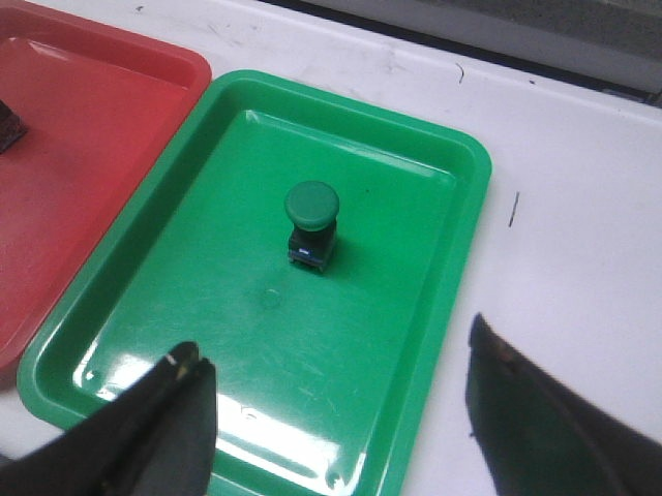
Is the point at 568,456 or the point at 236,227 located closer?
the point at 568,456

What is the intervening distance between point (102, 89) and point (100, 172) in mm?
99

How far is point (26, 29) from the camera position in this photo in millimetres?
513

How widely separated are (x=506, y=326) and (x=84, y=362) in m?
0.31

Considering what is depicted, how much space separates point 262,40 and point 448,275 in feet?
1.06

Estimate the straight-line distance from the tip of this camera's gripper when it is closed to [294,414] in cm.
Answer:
25.0

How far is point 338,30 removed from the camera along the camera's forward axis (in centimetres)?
54.3

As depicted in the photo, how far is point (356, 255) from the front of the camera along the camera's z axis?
0.41m

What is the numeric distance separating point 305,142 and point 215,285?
159 millimetres

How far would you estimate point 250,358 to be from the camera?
1.207 feet

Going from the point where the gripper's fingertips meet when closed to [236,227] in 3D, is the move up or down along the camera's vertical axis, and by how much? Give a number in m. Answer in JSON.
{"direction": "up", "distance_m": 0.039}

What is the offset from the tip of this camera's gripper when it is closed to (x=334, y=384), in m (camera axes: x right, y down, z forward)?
(0.002, 0.073, 0.243)

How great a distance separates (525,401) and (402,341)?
0.30 metres

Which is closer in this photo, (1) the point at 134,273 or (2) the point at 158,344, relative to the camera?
(2) the point at 158,344

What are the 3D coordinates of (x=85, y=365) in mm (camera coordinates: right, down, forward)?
(-170, 91, 361)

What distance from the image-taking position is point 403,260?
409 millimetres

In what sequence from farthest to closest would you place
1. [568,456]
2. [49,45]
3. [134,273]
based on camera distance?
[49,45] > [134,273] > [568,456]

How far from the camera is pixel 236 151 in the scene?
1.507 ft

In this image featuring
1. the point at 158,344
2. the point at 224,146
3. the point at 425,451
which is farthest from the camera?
the point at 224,146

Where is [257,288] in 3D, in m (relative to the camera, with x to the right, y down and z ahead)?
(-0.055, 0.041, 0.395)

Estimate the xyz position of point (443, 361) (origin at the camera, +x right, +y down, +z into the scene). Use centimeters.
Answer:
(8.4, 9.1, 37.2)

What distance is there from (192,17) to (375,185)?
28.5 cm

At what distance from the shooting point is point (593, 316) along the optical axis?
393 mm

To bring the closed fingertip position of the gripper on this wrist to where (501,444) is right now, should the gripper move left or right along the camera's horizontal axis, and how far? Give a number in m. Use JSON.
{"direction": "right", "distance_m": 0.029}

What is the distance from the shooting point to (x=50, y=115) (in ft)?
1.56

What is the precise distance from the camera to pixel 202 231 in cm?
41.8

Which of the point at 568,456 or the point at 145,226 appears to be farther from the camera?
the point at 145,226
